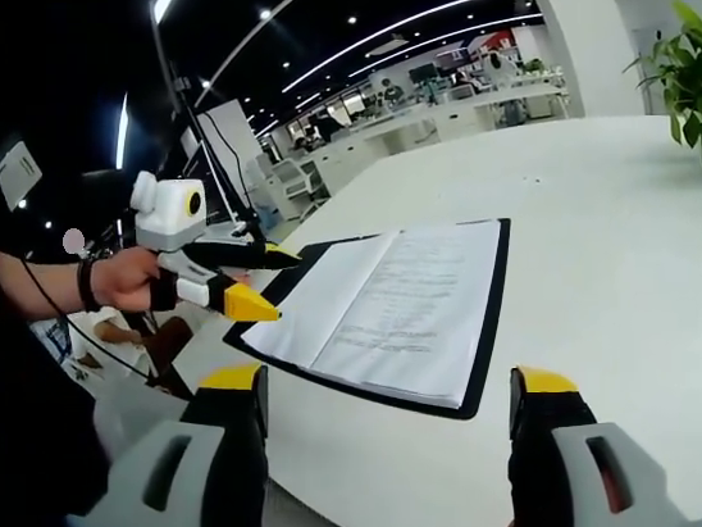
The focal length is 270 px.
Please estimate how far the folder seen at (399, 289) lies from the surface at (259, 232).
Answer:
Around 61.0 cm.
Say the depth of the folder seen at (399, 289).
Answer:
Looks like 35.8 cm.
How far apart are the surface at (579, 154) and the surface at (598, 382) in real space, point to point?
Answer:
I'd say 56.7 cm.
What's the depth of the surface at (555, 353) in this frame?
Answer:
The surface at (555, 353) sits about 18.1 cm away.
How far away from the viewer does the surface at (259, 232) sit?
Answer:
83.3 cm, roughly.
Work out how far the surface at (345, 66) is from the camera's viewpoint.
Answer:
Approximately 478.0 cm.
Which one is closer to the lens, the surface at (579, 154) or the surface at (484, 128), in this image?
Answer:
The surface at (579, 154) is nearer.
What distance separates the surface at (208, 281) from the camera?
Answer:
It's 21.2 cm away.
